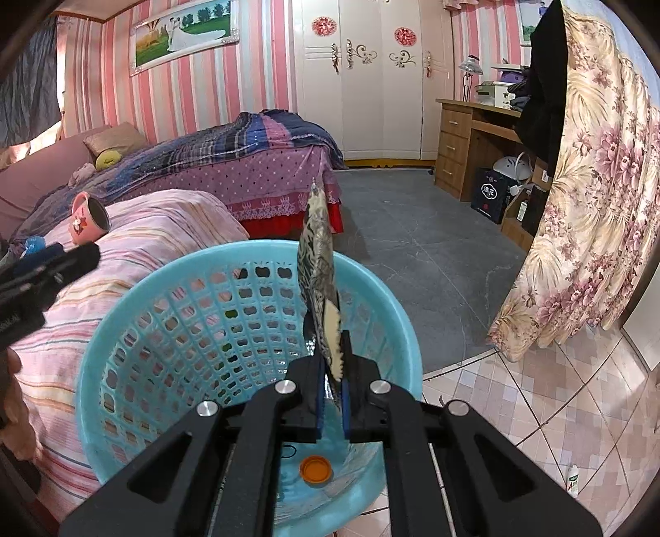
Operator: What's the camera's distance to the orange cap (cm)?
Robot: 24.8
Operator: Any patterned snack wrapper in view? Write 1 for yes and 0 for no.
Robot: 1
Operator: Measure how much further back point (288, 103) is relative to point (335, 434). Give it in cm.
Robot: 198.3
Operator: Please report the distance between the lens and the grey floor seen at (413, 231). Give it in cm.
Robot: 126.4
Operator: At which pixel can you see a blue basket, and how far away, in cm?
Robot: (136, 289), 18.1 cm
